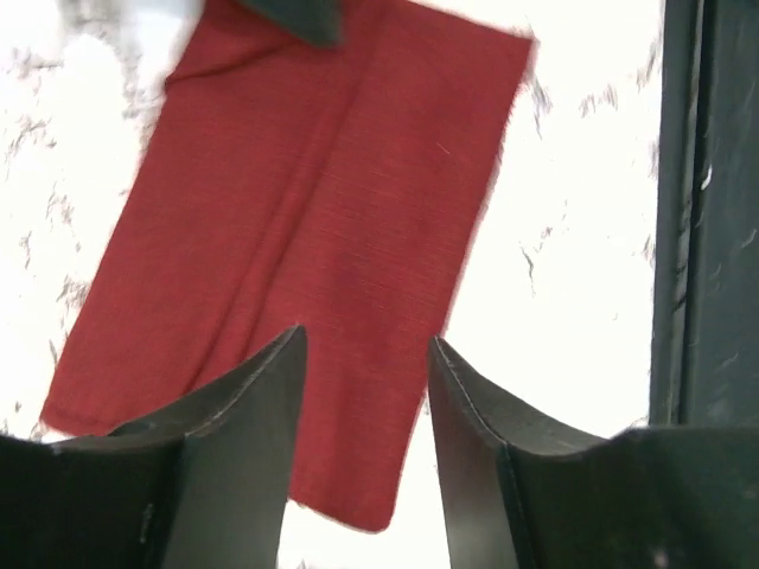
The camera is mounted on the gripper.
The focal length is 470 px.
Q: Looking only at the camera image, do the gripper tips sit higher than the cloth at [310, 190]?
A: No
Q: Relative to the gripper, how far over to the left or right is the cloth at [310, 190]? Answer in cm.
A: 2.9 centimeters to the left
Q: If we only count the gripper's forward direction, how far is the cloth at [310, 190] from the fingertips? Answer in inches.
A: Roughly 4.0 inches
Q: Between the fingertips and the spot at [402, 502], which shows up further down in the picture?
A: The spot at [402, 502]
